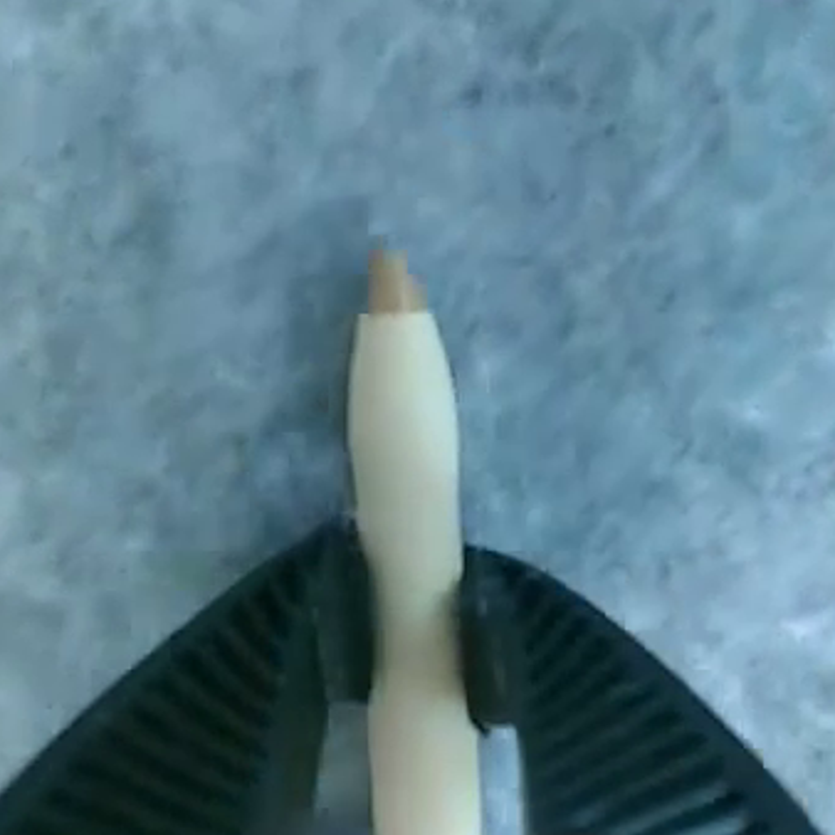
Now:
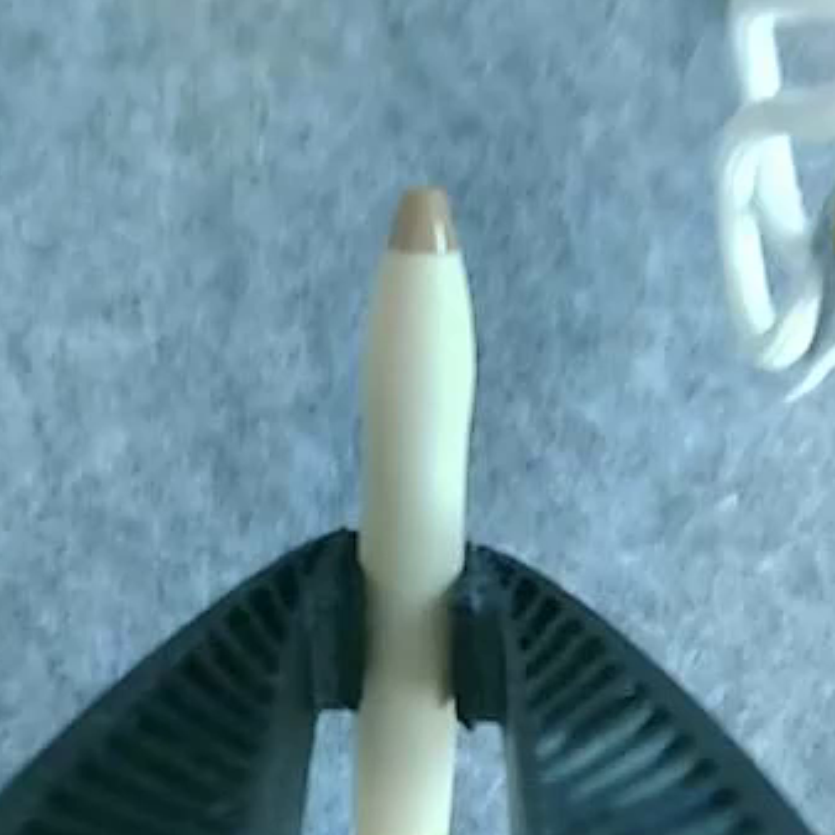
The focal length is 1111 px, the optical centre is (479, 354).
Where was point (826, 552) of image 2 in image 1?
out of view
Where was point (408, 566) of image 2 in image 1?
moved
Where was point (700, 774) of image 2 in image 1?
on the gripper
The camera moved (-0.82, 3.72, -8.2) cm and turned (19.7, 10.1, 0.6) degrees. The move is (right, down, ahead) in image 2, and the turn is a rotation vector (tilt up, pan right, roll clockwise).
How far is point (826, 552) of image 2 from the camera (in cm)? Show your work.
In image 1: out of view, so can't triangulate
Depth ≈ 20.7 cm
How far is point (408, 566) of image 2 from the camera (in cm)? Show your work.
In image 1: it moved, so can't triangulate
Depth ≈ 11.8 cm
